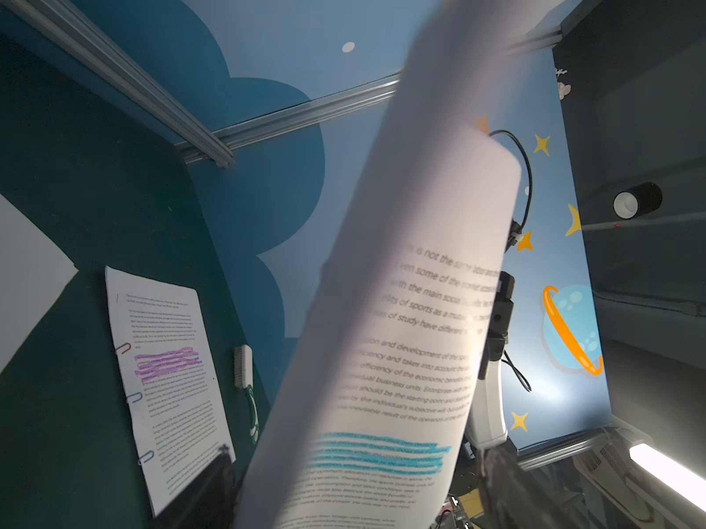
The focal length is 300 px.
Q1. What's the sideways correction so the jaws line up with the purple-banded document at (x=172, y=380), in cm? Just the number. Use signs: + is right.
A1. -26

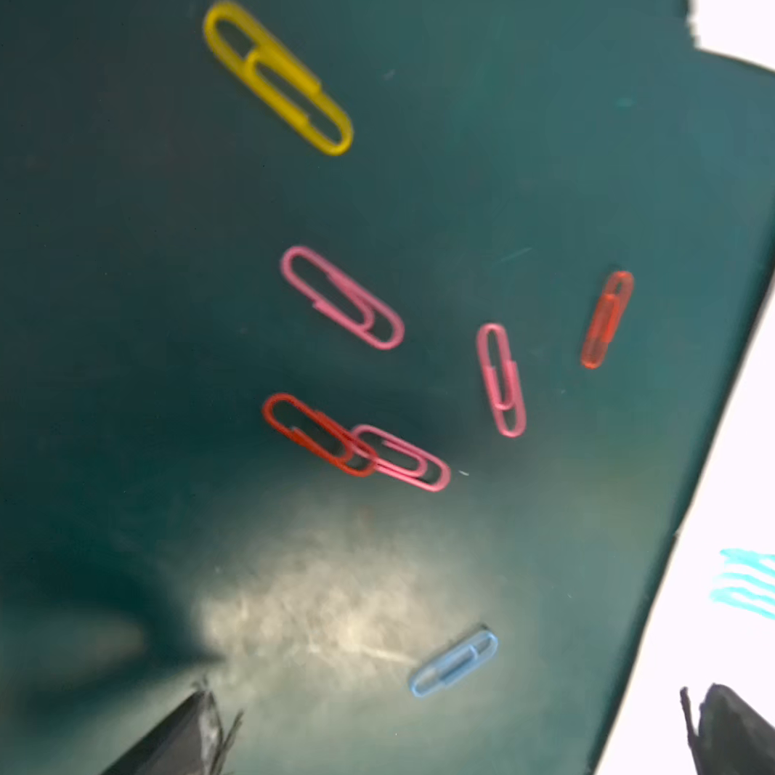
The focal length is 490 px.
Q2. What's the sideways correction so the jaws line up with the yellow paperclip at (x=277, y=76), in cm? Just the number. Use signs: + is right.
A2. -3

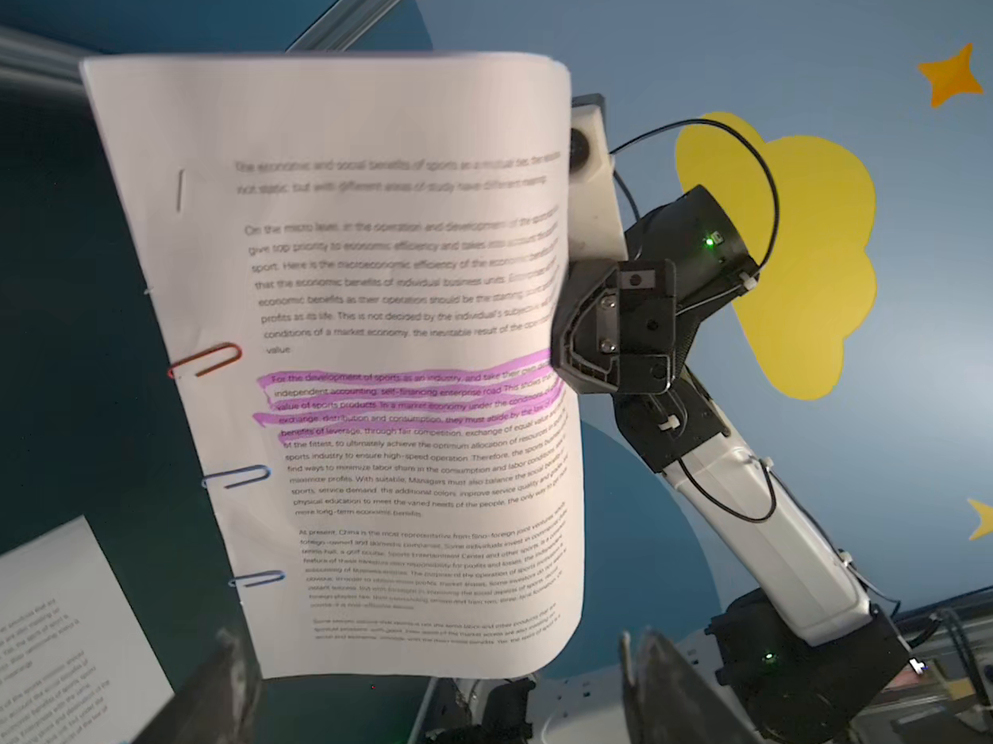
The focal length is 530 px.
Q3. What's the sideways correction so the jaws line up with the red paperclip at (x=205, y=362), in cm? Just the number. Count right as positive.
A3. -10

